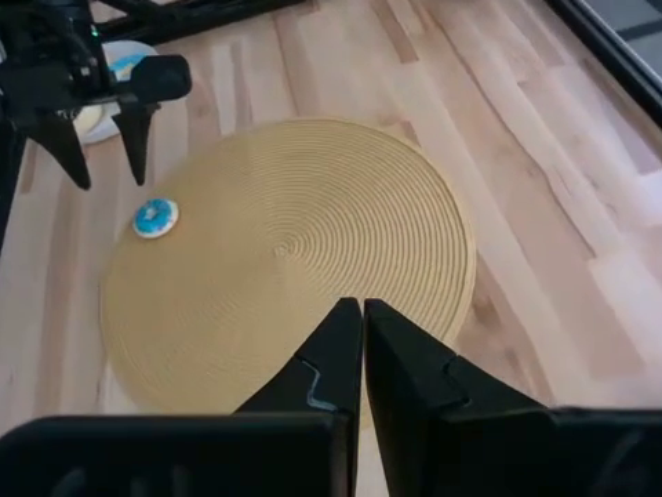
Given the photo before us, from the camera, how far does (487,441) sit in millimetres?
48

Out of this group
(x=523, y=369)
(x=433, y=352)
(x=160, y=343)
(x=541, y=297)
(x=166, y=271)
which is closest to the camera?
(x=433, y=352)

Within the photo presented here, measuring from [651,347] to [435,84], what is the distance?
1.156ft

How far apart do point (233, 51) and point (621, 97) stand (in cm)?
49.2

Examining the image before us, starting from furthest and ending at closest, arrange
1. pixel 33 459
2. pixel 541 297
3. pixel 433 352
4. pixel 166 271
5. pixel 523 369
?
pixel 166 271, pixel 541 297, pixel 523 369, pixel 433 352, pixel 33 459

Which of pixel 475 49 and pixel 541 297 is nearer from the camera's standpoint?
pixel 541 297

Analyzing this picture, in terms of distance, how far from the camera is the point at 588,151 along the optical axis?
449 millimetres

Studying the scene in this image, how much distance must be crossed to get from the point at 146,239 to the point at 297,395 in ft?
1.509

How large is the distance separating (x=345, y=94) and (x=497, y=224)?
0.251m

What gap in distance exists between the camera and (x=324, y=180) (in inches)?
18.96

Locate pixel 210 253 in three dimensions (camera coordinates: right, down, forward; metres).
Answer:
(-0.123, 0.005, 0.456)

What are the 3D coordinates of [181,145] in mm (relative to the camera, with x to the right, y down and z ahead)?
(-185, -127, 551)

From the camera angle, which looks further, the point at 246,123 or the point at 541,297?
the point at 246,123

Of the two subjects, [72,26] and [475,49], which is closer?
[72,26]

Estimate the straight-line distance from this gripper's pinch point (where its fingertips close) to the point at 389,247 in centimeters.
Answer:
32.0

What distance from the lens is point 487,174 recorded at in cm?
45.5

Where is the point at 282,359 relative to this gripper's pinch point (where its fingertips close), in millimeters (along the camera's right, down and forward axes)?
(-52, 78, 277)

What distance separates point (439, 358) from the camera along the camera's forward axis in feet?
0.247

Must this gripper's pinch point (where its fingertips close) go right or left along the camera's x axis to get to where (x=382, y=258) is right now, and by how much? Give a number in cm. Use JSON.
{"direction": "right", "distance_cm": 3.9}

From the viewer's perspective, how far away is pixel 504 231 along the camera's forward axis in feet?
1.373

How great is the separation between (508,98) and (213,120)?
355 millimetres

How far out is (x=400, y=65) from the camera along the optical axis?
1.841ft

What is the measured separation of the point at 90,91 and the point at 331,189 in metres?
0.239

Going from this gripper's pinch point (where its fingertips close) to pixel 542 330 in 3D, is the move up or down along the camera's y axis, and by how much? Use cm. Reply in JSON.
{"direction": "down", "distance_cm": 4.9}

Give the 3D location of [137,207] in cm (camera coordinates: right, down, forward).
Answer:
(-22.2, -4.7, 50.9)

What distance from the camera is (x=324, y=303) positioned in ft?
1.338

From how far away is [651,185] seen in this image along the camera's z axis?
418mm
